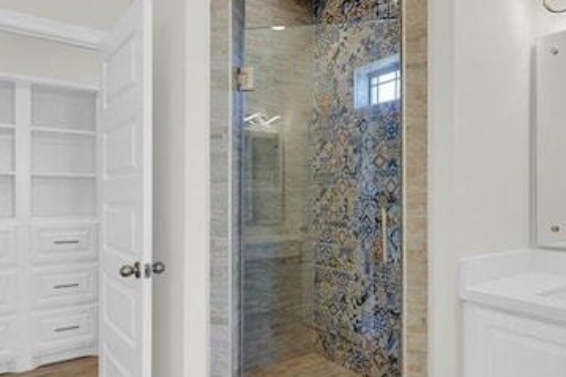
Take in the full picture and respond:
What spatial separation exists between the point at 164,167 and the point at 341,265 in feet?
3.88

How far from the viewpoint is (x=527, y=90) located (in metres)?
1.93

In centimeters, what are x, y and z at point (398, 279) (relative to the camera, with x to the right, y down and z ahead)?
(60, 47, 229)

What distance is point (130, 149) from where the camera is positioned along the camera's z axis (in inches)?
81.3

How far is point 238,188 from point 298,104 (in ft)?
2.32

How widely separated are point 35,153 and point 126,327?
86.2 inches

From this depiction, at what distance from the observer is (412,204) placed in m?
1.69

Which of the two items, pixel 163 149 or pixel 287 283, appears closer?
pixel 163 149

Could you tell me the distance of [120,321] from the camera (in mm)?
2153

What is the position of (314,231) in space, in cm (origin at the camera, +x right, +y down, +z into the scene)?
(19, 25, 260)

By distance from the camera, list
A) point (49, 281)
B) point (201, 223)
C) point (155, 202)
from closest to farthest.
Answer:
point (201, 223), point (155, 202), point (49, 281)

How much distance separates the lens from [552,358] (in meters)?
1.40

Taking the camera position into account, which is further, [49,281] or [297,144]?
[49,281]

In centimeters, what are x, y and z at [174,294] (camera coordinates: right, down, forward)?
(-46, 46, 198)

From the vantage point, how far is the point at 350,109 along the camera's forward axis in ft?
8.25

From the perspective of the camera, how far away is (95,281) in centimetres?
371

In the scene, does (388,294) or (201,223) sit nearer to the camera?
(201,223)

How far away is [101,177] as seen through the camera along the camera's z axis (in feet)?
8.28

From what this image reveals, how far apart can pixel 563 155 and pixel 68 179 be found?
3.48 meters

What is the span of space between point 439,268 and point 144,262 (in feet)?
3.80

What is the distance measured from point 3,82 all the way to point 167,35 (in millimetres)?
2089

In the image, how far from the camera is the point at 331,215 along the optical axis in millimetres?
2618

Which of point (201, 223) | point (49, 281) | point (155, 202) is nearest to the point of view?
point (201, 223)
